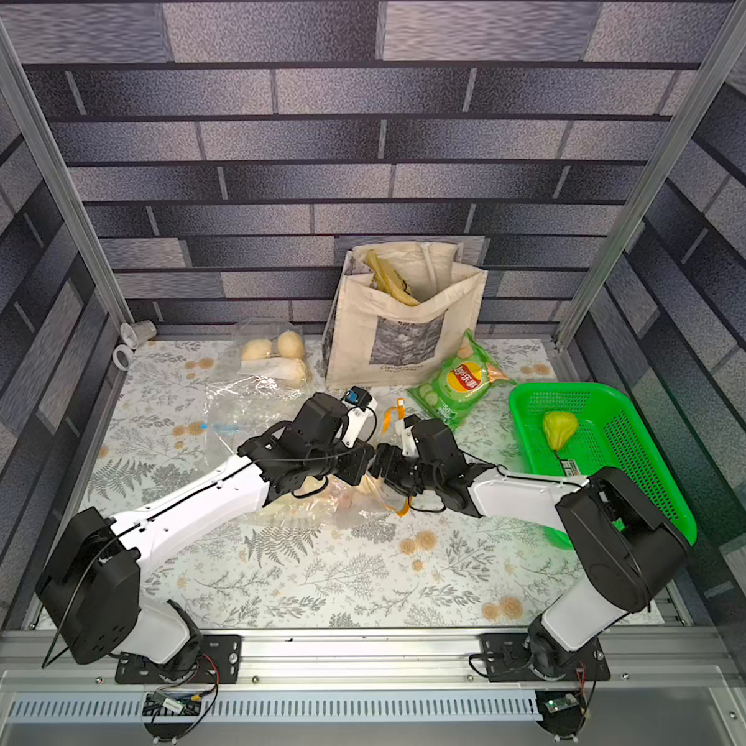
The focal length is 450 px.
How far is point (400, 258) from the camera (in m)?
1.083
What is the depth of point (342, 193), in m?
0.968
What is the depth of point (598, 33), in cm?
75.2
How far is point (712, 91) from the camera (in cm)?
78.3
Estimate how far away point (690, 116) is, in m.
0.811
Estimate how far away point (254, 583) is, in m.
0.836
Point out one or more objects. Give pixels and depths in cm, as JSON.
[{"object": "clear bag of buns", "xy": [274, 352], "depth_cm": 113.9}, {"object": "green fruit", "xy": [558, 426], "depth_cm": 98.8}, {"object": "aluminium base rail", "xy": [662, 688], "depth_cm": 77.0}, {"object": "beige canvas tote bag", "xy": [398, 312], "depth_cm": 90.2}, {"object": "yellow snack packet in tote", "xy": [386, 278], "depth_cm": 97.4}, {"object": "white cup", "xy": [133, 333], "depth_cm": 116.9}]
